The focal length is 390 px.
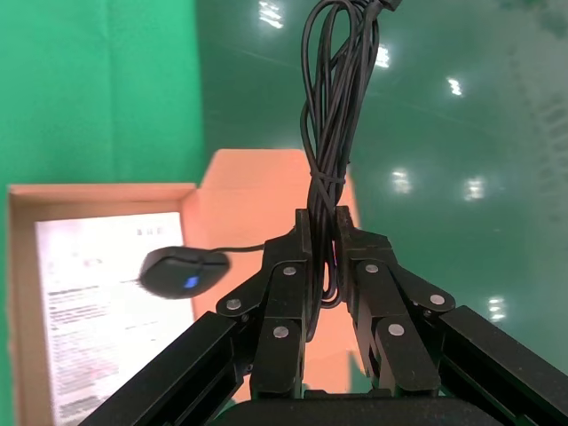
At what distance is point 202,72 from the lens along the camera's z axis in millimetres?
550

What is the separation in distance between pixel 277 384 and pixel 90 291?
39.8 cm

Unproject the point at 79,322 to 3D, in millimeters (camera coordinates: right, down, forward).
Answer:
(-209, 112, 400)

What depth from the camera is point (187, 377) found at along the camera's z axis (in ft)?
0.26

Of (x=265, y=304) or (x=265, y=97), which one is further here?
(x=265, y=97)

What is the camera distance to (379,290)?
10.2 centimetres

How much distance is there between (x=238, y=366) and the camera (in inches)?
3.85

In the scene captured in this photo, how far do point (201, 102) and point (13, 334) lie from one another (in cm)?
34.3

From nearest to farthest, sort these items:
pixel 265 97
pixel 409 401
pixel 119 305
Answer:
pixel 409 401 < pixel 119 305 < pixel 265 97

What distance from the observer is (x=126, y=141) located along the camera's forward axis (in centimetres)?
47.1

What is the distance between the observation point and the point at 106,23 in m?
0.50

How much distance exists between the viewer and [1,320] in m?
0.37

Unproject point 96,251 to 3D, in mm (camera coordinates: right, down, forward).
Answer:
(-203, 42, 426)

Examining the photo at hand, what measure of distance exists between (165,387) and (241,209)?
0.40 meters

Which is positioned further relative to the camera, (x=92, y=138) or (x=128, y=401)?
(x=92, y=138)

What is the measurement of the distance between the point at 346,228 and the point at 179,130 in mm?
417

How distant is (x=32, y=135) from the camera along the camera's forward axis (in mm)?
421

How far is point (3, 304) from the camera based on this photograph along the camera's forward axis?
1.226 ft

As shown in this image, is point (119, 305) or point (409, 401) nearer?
point (409, 401)

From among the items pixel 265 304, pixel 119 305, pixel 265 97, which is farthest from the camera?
pixel 265 97

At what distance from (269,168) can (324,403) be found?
446mm

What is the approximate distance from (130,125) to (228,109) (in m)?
0.14

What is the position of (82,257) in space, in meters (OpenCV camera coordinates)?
(-0.213, 0.048, 0.418)
